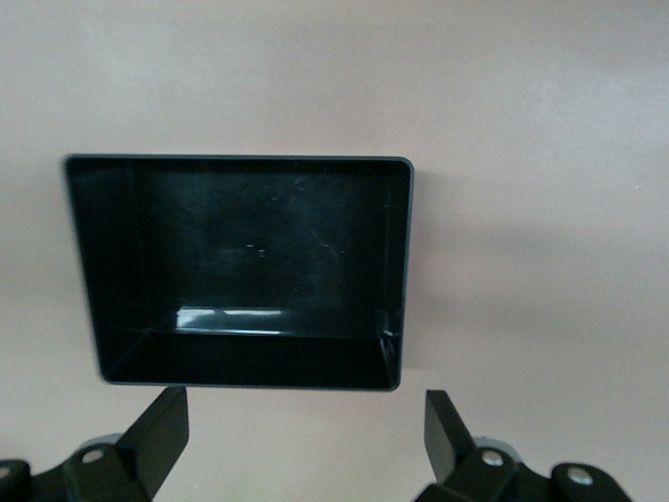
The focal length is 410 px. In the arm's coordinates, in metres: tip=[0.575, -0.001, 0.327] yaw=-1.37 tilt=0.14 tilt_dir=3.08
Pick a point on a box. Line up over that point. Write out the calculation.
Box: pixel (241, 361)
Where the gripper would land: (335, 234)
Gap right in the image ≈ -0.106 m
Gap up in the image ≈ -0.136 m
Image right, in the arm's axes = (cos(yaw), sin(yaw)) = (cos(-1.37), sin(-1.37)) = (0.199, -0.980)
Image up, in the arm's axes = (-sin(yaw), cos(yaw)) = (0.980, 0.199)
Move = gap right × image right + gap up × image up = -0.106 × (0.199, -0.980) + (-0.136) × (0.980, 0.199) = (-0.154, 0.077) m
Target = tip + move = (0.575, -0.001) + (-0.154, 0.077) = (0.421, 0.076) m
Distance to move = √((-0.154)² + 0.077²) = 0.172 m
Lined up before the move (within 0.02 m)? 0.172 ≥ 0.02, so no
